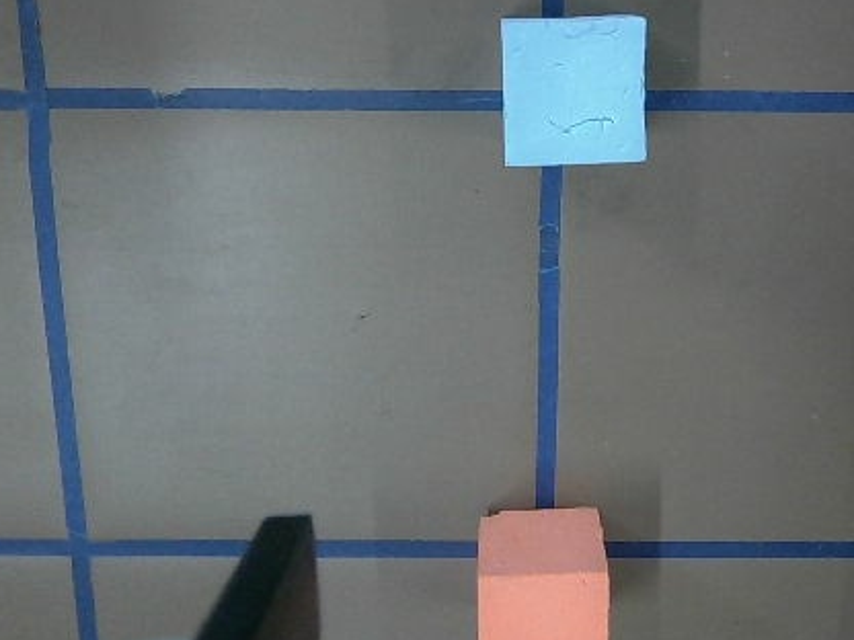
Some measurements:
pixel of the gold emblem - Gold emblem not found
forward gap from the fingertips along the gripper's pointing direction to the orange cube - 26.6 centimetres
